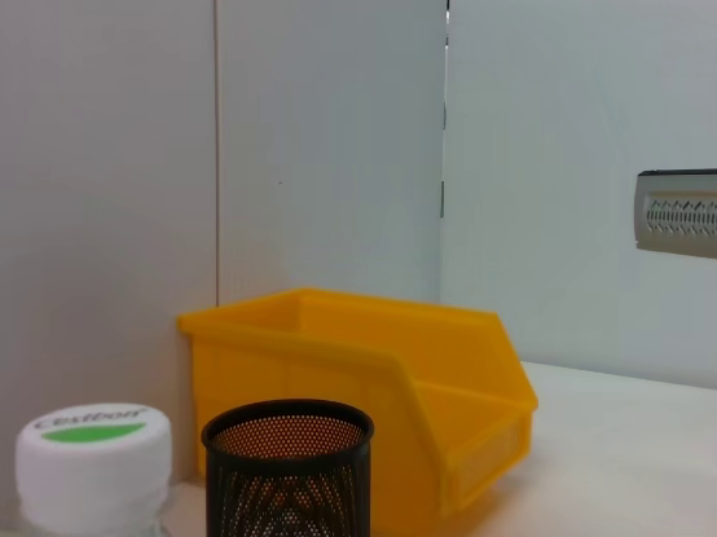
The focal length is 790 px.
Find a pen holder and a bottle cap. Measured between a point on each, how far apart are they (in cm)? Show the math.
Pen holder: at (287, 466), depth ≈ 34.8 cm
Bottle cap: at (95, 457), depth ≈ 16.2 cm
Difference across the image ≈ 5.9 cm
Depth difference = 34.8 − 16.2 = 18.6 cm
Distance = √(difference across the image² + depth difference²) = √(5.9² + 18.6²) = 19.5 cm
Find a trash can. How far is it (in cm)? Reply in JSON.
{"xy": [377, 369], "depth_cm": 46.5}
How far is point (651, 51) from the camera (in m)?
0.81
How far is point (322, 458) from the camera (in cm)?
35.2
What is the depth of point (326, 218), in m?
0.71
